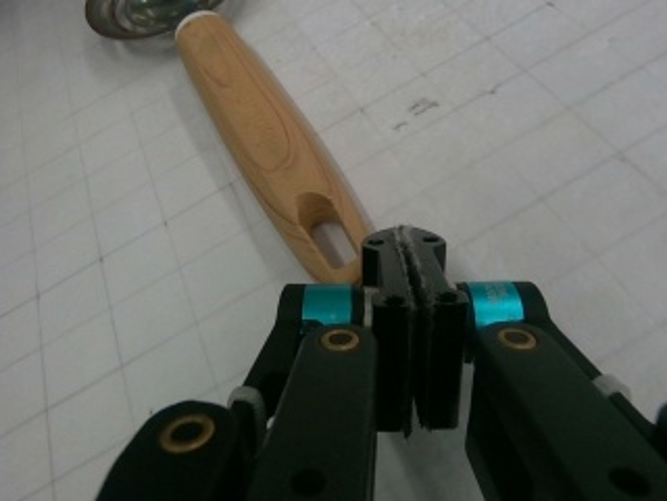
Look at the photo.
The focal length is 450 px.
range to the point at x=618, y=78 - 12.3 cm.
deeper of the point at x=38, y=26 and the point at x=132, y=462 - The point at x=38, y=26.
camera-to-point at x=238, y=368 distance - 11.7 cm.
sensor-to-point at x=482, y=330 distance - 6.8 cm.
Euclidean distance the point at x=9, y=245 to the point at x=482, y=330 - 16.9 cm.
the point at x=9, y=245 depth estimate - 16.5 cm.
